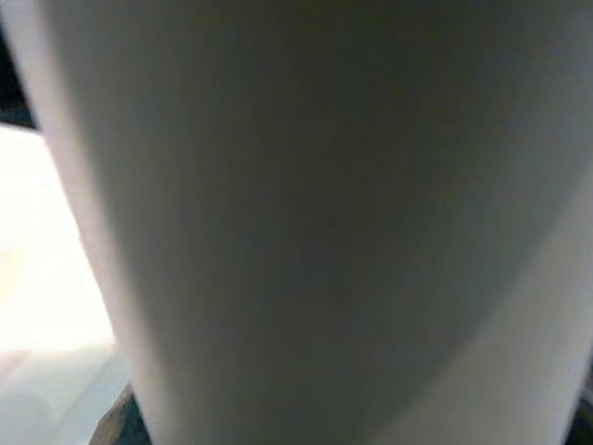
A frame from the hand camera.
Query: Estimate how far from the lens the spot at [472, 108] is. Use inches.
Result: 1.5 inches from the camera.
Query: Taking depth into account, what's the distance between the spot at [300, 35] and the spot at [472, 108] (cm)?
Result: Somewhere around 1.4 centimetres.
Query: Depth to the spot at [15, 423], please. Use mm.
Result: Maybe 198 millimetres.
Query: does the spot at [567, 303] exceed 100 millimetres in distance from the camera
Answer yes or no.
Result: no
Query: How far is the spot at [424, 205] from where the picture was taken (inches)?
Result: Estimated at 1.6 inches.
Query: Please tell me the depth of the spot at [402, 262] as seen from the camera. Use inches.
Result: I'd estimate 1.7 inches.
